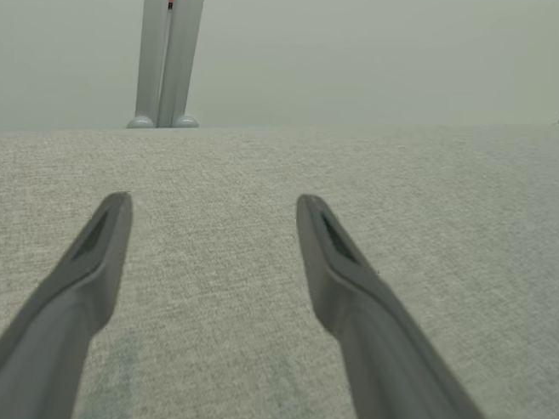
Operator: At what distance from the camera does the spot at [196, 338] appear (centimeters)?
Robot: 13.3 cm
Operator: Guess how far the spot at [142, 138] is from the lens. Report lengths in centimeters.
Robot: 25.0 cm
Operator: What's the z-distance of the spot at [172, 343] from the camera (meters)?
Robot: 0.128 m
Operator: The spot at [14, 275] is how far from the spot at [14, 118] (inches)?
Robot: 17.3 in
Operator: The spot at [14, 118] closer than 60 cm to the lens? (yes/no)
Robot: yes
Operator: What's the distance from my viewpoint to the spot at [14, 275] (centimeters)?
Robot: 13.0 cm
